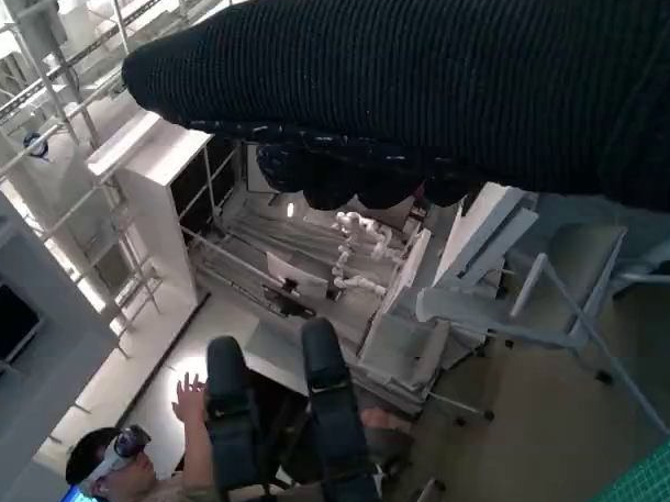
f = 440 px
The distance from the camera to the point at column 285, row 413 is three hundred ninety-four centimetres.
The estimated depth of the point at column 167, row 430 from the camera is three hundred ninety-eight centimetres.
The estimated depth of the point at column 589, row 448 from the camera is one hundred sixty-two centimetres.
The point at column 193, row 338 is at a depth of four hundred forty-three centimetres.
The scene depth at the point at column 596, row 268 is one hundred twenty-four centimetres.
Of the two, the point at column 275, row 370 and the point at column 44, row 357, the farther is the point at column 275, row 370.
